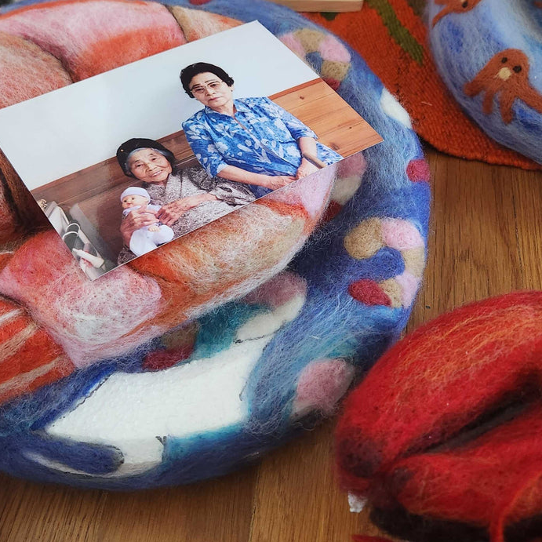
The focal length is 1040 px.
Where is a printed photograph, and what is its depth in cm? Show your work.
Location: (174, 143)
Edges: (23, 182), (341, 98)
Size in pixels = √((341 − 23)² + (182 − 98)²) = 329 px
True size ≈ 14.0 cm
Distance from the camera = focal length × true size ÷ size in pixels = 1040 × 14.0 ÷ 329 = 44.3 cm
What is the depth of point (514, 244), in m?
0.543
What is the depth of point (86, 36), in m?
0.484
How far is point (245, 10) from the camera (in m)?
0.534
